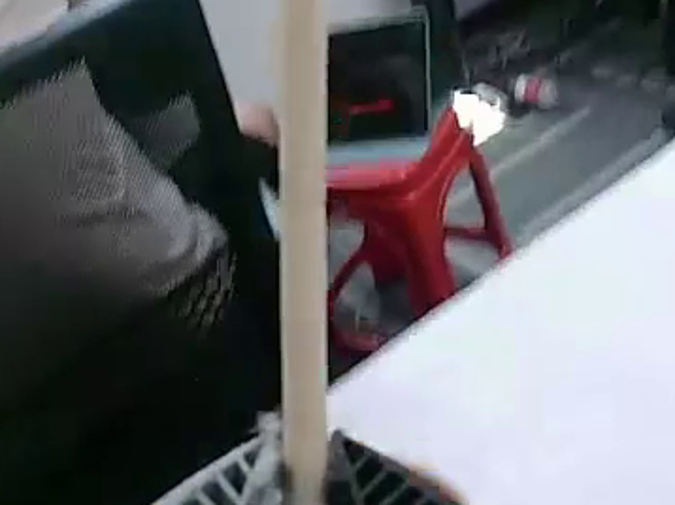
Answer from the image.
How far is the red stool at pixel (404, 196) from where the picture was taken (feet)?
4.5 ft.
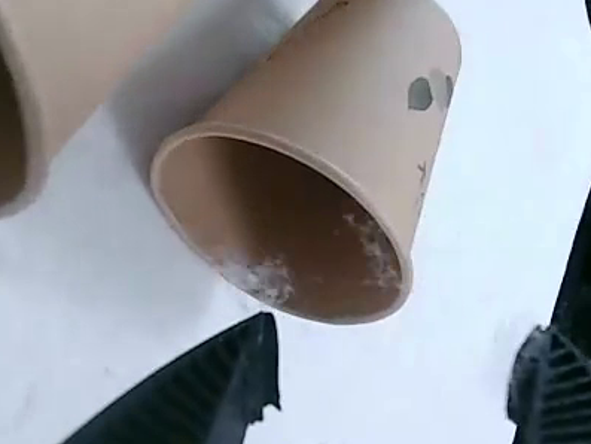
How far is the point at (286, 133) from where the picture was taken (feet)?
0.5 ft.
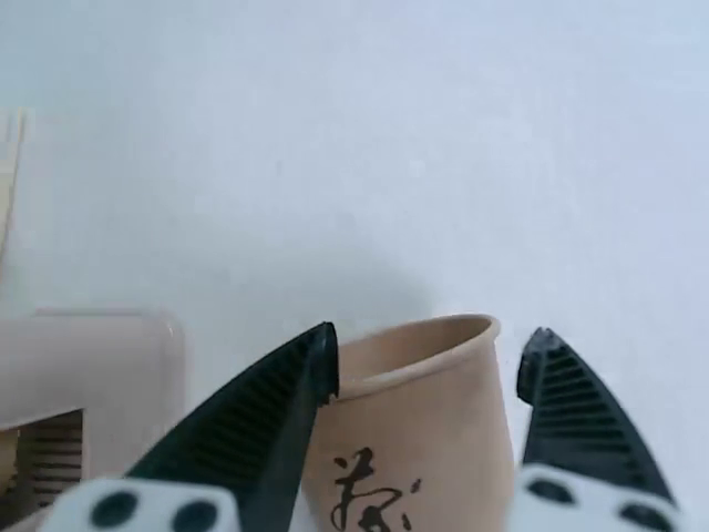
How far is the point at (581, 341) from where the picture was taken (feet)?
0.6 ft.
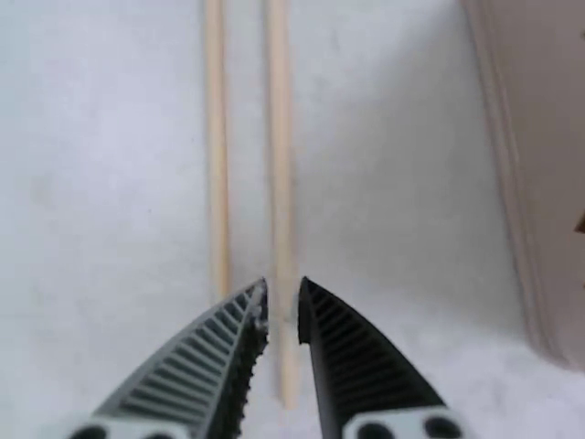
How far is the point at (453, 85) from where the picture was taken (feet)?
0.4 ft.
